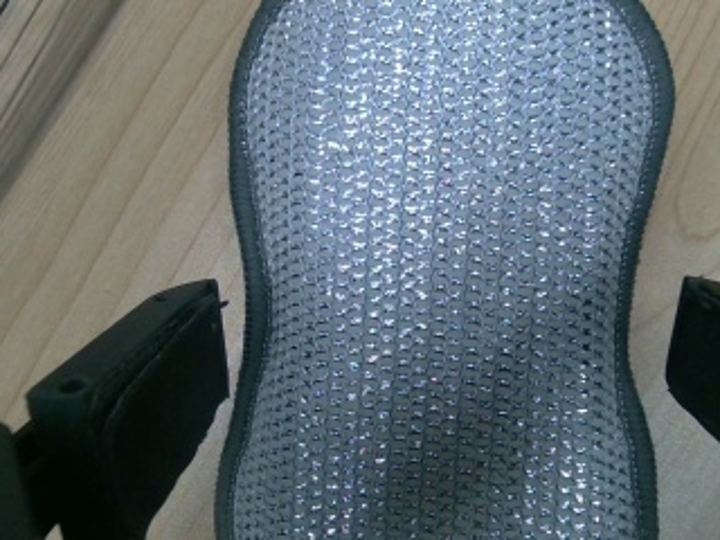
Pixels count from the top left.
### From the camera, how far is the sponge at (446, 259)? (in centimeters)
10.3 cm

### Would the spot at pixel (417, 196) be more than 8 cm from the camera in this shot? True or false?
true

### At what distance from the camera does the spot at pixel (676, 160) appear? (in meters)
0.113 m

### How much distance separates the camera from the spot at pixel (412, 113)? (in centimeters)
10.4 cm

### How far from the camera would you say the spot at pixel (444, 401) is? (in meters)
0.104 m

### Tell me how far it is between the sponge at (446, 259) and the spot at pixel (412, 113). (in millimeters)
32 mm

